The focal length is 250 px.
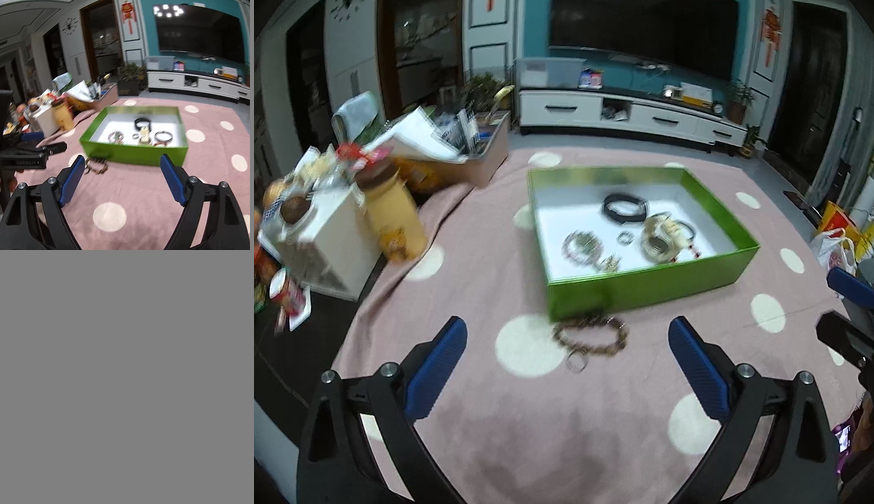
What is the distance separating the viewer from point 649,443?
0.549ft

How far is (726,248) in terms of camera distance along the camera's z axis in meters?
0.32

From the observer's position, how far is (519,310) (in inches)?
10.51

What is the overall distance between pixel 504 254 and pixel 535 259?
4.3cm

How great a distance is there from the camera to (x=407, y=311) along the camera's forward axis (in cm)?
25.0

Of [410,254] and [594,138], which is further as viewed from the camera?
[594,138]

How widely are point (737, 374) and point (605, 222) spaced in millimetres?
329

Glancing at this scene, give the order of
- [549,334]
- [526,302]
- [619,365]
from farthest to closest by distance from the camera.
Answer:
1. [526,302]
2. [549,334]
3. [619,365]

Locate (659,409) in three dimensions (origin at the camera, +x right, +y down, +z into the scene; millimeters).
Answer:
(91, 152, 191)

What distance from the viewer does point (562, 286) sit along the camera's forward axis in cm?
21.0

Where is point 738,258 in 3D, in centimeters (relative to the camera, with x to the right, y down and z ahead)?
(21.5, 1.0, 25.3)

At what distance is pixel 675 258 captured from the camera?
1.058 feet

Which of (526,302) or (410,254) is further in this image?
(410,254)

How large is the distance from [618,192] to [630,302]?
0.679ft

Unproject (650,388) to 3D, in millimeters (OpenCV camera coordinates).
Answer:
(84, 134, 208)

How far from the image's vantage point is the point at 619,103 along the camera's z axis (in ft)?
5.52

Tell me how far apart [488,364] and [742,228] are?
353 mm

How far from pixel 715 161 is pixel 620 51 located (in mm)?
1216

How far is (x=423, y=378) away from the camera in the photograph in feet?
0.21

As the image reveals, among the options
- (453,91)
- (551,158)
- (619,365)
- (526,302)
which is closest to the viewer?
(619,365)

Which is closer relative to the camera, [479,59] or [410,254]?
[410,254]

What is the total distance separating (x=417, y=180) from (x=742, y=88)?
106.31 inches

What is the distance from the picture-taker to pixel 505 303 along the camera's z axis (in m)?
0.27
